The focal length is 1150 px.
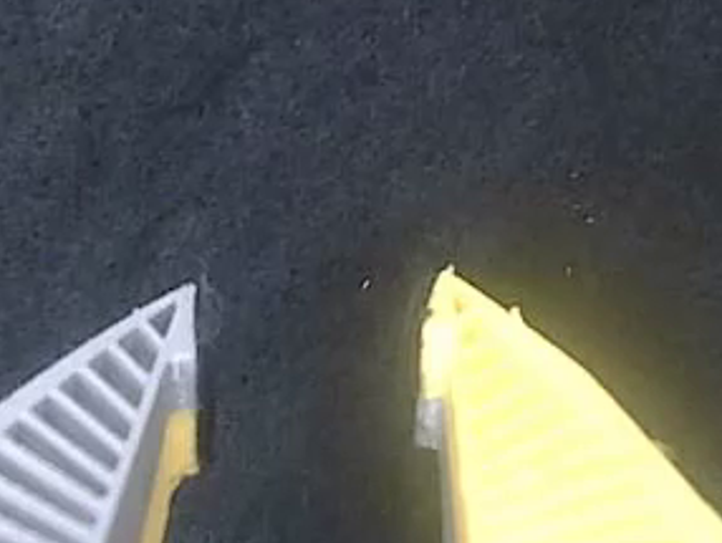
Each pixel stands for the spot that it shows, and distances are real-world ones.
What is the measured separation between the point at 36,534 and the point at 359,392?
0.074m

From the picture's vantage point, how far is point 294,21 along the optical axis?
6.32 inches

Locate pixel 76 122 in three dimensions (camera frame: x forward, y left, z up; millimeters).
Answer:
(156, 39, 20)

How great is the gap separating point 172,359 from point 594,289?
0.072 metres

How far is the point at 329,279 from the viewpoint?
16.1 cm

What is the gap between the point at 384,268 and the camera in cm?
16.2

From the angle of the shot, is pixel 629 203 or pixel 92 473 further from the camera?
pixel 629 203

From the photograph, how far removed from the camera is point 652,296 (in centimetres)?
16.7

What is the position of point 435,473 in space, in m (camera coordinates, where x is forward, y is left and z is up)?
(0.162, -0.010, -0.028)

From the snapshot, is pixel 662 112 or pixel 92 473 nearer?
pixel 92 473

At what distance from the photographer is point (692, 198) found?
0.552 ft

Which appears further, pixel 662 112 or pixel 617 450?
pixel 662 112

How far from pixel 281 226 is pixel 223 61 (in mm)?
25

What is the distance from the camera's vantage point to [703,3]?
6.65 inches

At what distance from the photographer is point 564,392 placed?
0.115 m

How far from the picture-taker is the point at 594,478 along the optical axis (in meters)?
0.102

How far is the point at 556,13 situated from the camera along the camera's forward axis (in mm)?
166

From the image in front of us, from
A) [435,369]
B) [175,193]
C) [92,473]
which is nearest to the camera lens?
[92,473]

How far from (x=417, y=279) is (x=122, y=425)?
2.59 inches

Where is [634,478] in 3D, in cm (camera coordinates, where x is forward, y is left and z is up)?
(10.1, -2.3, -1.7)

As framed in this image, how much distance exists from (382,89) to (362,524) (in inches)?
2.37

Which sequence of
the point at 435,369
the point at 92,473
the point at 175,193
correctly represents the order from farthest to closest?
the point at 175,193 → the point at 435,369 → the point at 92,473
